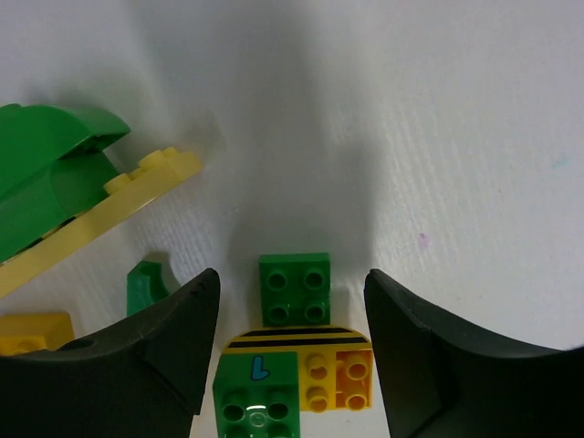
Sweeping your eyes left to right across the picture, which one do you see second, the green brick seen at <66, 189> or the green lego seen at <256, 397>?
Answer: the green lego
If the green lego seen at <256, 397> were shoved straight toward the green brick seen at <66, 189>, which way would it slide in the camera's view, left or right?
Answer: left
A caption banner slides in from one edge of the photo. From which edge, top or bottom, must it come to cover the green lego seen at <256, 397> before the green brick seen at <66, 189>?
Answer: bottom
